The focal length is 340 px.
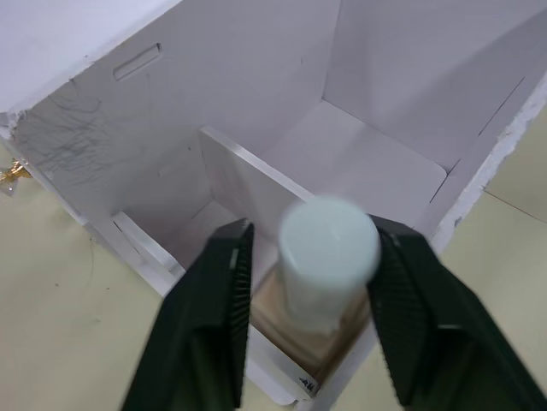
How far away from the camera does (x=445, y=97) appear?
7.17 inches

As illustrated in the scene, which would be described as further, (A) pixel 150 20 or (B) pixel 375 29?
(B) pixel 375 29

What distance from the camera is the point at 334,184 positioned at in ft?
0.72

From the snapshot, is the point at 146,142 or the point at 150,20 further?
the point at 146,142

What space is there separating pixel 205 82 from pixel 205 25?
0.02 metres

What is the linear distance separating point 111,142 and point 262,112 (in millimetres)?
97

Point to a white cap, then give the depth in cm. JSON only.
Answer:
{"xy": [323, 266], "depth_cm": 7.6}

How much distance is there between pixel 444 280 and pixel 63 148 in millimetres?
115

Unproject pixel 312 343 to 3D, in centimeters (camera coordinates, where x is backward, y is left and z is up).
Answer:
(-10.7, -1.2, -4.5)

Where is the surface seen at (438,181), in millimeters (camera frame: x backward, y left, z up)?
(-220, -109, 13)

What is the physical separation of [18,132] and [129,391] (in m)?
0.08

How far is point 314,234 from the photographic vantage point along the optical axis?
0.255ft

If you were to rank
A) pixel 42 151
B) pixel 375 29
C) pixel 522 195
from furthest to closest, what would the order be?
pixel 522 195 > pixel 375 29 > pixel 42 151

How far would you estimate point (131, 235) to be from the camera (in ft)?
0.47

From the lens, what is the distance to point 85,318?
18.1 cm

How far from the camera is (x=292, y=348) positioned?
11.1 centimetres

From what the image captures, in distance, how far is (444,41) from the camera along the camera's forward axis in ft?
0.55

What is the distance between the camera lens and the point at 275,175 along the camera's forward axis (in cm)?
15.1
